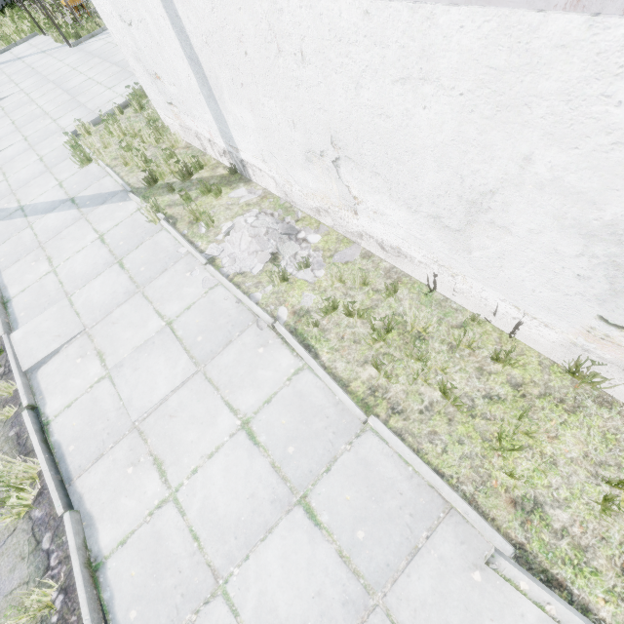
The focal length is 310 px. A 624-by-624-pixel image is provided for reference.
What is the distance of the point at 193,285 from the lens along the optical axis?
192 inches

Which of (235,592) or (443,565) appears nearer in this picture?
(443,565)

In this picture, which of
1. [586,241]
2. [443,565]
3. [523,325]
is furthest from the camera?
[523,325]

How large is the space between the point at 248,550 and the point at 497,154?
397 cm

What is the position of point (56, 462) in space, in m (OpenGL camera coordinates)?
(-3.14, -1.85, -3.83)

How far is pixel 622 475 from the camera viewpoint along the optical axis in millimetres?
2674

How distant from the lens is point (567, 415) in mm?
2977

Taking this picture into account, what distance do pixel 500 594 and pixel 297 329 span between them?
307 centimetres

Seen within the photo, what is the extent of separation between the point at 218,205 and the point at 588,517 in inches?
249

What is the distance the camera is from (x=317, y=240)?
4.81 m

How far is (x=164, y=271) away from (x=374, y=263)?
3.44 metres

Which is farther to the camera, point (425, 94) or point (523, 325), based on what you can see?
point (523, 325)

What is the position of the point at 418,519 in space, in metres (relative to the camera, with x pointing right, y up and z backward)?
(0.96, -1.87, -2.81)

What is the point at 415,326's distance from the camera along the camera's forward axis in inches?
144

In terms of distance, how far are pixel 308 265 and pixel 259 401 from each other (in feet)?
6.55

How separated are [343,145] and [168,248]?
3.62m

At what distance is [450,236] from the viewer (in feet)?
10.2

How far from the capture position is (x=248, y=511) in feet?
10.3

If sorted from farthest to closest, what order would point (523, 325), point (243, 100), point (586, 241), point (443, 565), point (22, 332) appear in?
point (22, 332) > point (243, 100) > point (523, 325) > point (443, 565) > point (586, 241)

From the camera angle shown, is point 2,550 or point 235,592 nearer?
point 235,592

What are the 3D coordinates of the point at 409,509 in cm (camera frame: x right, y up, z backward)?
(90, -181, -286)

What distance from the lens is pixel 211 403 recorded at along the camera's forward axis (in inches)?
150

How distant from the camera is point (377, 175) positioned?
10.8 feet
